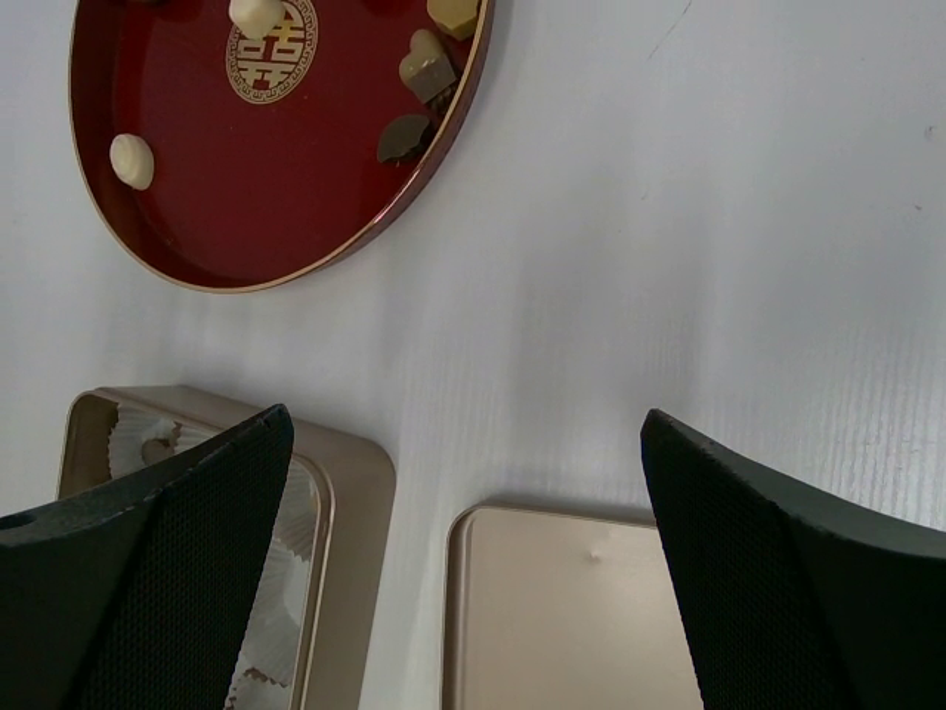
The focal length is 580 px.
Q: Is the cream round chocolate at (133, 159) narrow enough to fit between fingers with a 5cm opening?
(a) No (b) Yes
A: b
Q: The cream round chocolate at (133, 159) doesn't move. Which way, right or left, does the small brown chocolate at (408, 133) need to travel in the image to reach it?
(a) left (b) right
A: a
